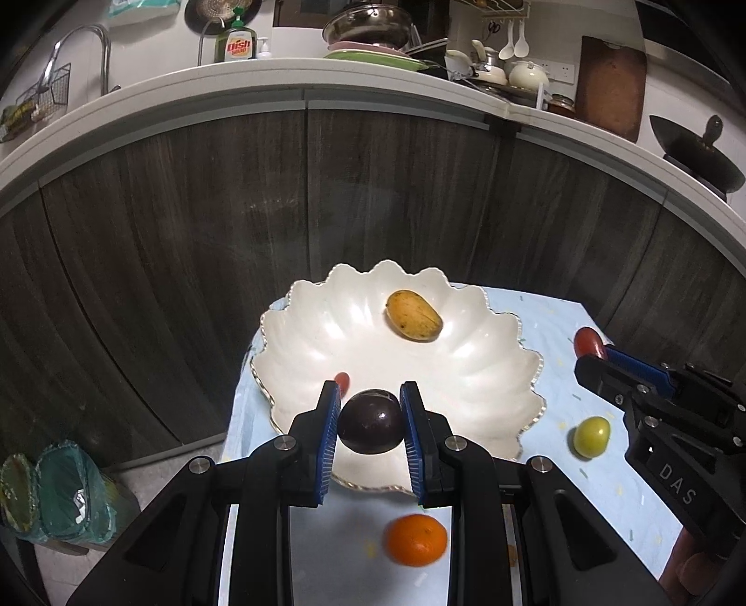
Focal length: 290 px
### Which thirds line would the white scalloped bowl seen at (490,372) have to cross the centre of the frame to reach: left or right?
Left.

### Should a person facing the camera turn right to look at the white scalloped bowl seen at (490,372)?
No.

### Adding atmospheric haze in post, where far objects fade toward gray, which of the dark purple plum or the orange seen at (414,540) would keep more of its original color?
The dark purple plum.

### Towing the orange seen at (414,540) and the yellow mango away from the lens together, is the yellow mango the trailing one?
No.

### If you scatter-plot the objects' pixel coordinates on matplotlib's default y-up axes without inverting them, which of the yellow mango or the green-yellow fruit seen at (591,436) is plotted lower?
The yellow mango.

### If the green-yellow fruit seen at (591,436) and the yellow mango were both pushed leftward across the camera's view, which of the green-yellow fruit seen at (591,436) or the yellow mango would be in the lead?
The yellow mango.

